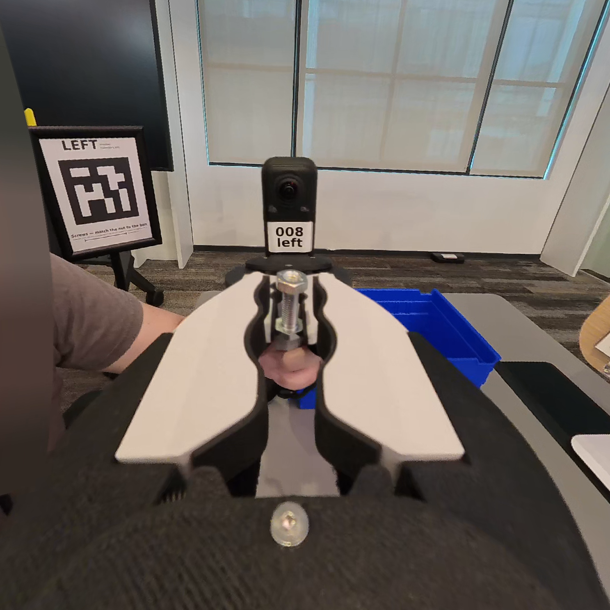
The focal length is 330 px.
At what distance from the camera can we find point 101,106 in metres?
1.180

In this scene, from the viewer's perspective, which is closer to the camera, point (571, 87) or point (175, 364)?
point (175, 364)

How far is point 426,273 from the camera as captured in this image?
9.419 feet

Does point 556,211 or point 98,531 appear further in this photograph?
point 556,211

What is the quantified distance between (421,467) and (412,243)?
3296 millimetres

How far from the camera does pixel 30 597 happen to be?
46 mm

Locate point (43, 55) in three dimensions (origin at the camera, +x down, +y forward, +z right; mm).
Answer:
(-875, 1089, -914)

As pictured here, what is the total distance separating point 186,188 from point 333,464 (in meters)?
3.009

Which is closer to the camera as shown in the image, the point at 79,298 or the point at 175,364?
the point at 175,364

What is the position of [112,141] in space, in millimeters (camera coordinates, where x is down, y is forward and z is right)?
(-396, 765, -465)

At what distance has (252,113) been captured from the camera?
8.424 feet

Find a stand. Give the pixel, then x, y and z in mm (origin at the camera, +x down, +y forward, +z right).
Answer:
(95, 189), at (-287, 786, -518)

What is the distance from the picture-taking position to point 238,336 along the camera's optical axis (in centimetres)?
9.3

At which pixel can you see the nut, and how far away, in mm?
[286, 326], 161 mm

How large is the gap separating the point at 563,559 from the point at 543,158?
376.9 centimetres

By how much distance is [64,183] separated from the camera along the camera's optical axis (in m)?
0.738

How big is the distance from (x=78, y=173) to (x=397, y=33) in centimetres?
267.6

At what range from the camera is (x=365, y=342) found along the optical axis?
9.3 cm

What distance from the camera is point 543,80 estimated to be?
8.638 ft
